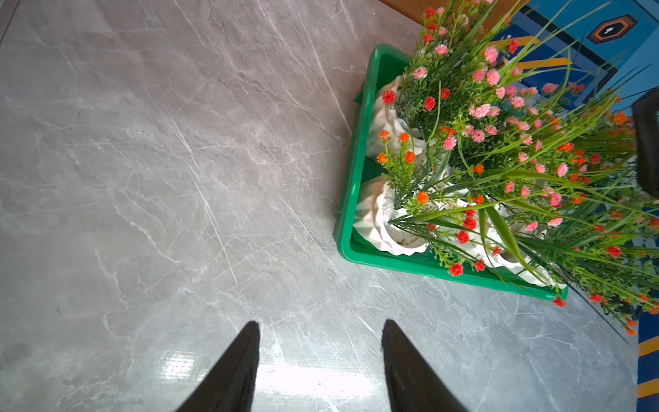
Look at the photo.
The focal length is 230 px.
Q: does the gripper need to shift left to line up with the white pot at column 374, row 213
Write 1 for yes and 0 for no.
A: 0
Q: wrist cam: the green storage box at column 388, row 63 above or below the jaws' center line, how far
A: Up by 0.103 metres.
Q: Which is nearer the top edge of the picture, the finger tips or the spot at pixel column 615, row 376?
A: The finger tips.
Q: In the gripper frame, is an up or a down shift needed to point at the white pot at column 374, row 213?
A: Down.
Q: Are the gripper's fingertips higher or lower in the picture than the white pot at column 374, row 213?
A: Lower.
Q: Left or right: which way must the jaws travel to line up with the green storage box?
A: Right.
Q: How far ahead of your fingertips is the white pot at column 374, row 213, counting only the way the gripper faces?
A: 0.152 metres.
